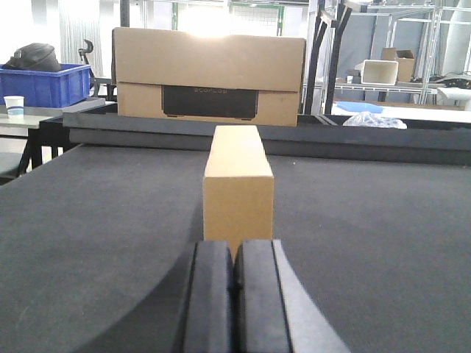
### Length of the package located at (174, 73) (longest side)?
~0.48 m.

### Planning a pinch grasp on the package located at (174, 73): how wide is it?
~0.21 m.

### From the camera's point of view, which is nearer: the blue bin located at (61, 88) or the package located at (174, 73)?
The package.

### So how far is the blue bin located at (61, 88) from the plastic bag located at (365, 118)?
~1.41 m.

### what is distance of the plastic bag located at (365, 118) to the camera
~1.78 m.

